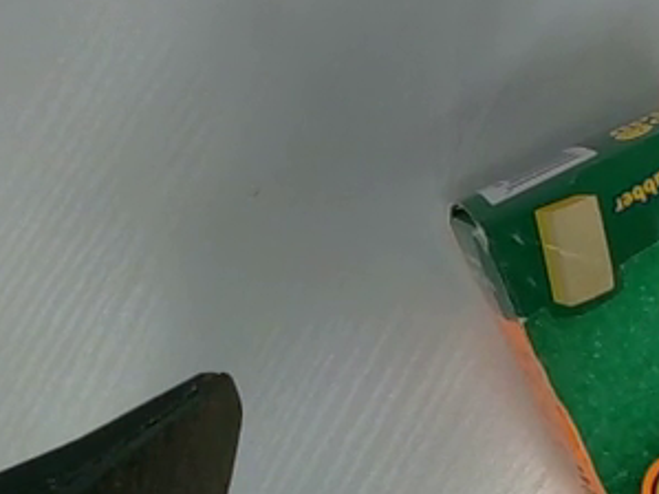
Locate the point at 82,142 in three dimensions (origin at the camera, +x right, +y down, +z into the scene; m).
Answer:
(-0.060, -0.025, 0.226)

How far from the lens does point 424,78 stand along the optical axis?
220 millimetres

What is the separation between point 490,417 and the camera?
227 mm

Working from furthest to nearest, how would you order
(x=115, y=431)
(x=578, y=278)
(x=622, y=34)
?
(x=622, y=34), (x=578, y=278), (x=115, y=431)

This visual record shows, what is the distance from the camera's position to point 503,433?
0.228m

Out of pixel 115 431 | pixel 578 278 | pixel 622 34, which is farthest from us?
pixel 622 34

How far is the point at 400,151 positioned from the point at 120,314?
0.082 metres

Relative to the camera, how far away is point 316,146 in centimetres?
22.3

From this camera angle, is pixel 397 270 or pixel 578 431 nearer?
pixel 578 431

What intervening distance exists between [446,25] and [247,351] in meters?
0.098

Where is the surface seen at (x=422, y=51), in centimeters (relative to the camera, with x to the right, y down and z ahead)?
(2.4, -4.9, 22.0)

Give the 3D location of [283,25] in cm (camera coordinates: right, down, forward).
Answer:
(-1.1, -5.5, 22.1)

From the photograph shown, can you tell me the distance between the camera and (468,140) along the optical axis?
0.726 feet

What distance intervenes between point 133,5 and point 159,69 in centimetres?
1.6

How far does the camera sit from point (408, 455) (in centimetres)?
22.9

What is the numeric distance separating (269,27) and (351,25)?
0.020m

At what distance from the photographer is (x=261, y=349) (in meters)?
0.228

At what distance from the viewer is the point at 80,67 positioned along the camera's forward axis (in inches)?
8.82

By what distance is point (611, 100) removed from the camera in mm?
219

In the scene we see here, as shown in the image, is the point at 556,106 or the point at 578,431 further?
the point at 556,106

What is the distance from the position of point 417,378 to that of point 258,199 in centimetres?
6.2

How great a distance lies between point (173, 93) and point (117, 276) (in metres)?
0.048

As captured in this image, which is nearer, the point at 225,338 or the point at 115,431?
the point at 115,431
